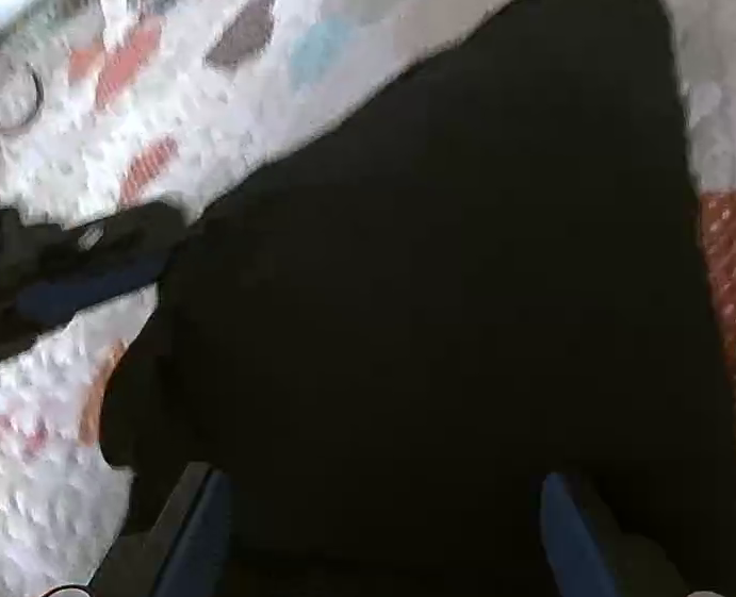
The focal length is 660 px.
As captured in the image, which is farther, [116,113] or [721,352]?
[116,113]

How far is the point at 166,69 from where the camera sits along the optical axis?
1.577ft

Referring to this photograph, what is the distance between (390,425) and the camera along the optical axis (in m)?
0.149

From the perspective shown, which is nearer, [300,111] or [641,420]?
[641,420]

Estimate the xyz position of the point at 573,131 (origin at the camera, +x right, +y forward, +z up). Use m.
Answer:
(0.054, 0.163, 0.044)

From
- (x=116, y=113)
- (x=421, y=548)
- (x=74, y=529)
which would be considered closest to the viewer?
(x=421, y=548)

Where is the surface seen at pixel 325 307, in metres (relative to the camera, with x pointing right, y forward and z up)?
(-0.011, 0.173, -0.002)

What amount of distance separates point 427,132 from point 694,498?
123 mm

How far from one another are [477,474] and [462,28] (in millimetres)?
228

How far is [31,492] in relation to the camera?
30.8 centimetres

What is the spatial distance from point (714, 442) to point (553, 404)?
0.116 ft

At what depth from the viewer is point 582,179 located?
0.511ft

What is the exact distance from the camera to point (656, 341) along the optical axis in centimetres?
13.1

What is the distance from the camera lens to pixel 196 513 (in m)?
0.100

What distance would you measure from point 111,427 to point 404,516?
124 millimetres

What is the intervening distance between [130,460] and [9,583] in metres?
0.168

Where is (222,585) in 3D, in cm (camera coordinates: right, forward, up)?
(-4.0, 16.3, -7.8)

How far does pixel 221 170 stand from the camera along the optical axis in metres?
0.365

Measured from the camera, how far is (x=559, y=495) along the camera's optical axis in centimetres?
10.6

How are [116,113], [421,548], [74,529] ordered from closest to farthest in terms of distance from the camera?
[421,548], [74,529], [116,113]

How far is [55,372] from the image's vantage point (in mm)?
357

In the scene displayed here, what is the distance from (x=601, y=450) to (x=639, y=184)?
2.64 inches

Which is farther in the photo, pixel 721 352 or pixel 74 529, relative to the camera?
pixel 74 529
